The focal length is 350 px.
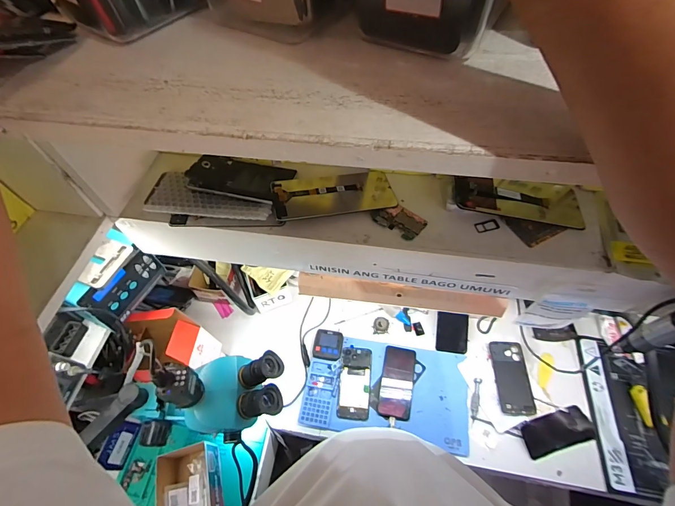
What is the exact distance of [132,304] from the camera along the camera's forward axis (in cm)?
65.2

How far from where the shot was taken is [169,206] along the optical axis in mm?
468

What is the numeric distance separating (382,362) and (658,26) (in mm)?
819

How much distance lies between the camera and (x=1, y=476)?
0.169 m

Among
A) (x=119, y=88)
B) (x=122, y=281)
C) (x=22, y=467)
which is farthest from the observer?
(x=122, y=281)

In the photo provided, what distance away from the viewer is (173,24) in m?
0.297

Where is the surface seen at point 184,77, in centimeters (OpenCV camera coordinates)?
(-11.4, -13.0, 25.6)

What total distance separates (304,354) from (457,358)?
1.257 ft

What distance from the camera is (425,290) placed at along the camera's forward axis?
50.7 cm

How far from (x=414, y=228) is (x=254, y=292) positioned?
60.4cm

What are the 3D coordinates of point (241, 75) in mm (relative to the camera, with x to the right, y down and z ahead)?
(-71, -130, 255)

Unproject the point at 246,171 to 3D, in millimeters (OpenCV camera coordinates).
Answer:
(-128, -114, 488)

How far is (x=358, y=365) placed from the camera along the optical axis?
86.0cm

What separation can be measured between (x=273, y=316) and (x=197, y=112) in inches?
30.06

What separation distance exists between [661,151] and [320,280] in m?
0.433

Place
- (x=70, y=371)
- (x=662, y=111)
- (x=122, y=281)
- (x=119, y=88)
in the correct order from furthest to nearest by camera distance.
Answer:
(x=122, y=281) > (x=70, y=371) > (x=119, y=88) > (x=662, y=111)

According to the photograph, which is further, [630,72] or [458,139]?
[458,139]

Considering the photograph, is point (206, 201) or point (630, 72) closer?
point (630, 72)

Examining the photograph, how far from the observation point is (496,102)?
0.222 m

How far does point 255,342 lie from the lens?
0.921 metres

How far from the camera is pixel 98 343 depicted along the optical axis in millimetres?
644
